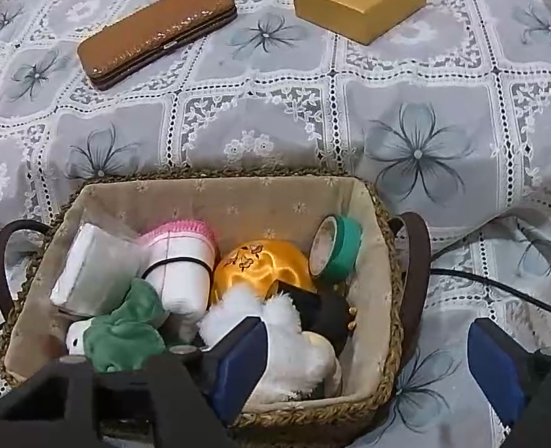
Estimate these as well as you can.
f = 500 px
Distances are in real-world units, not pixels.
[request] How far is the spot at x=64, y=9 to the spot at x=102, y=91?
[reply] 213 millimetres
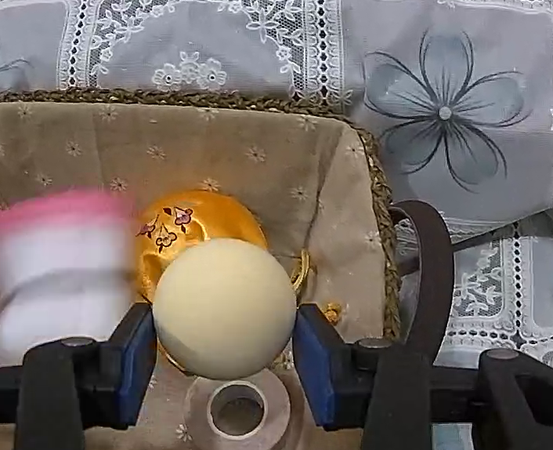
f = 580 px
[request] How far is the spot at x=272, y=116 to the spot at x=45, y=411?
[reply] 207 millimetres
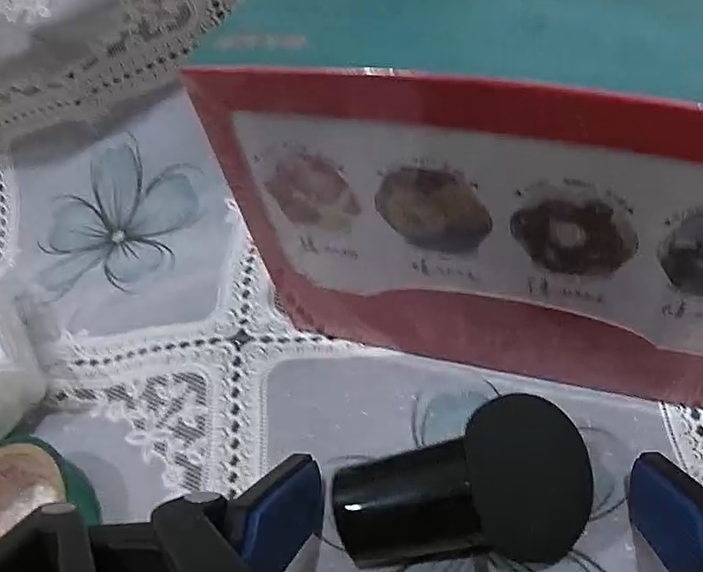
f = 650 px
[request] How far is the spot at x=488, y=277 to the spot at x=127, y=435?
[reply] 115 millimetres
